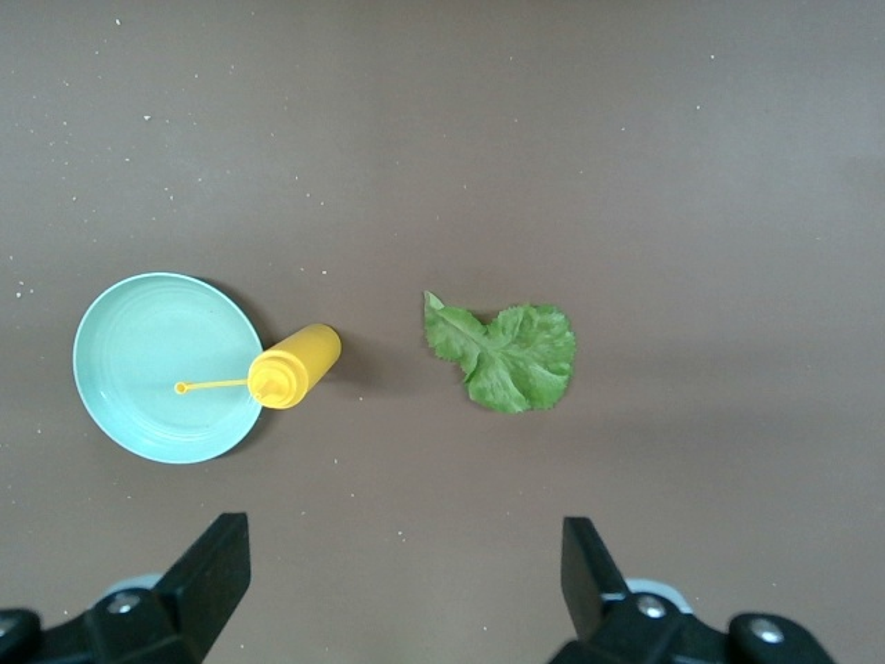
The yellow squeeze bottle left or right of gripper?
A: right B: left

B

Which direction, right or left, would a robot push the leaf to get it to the yellow squeeze bottle?
A: right B: left

B

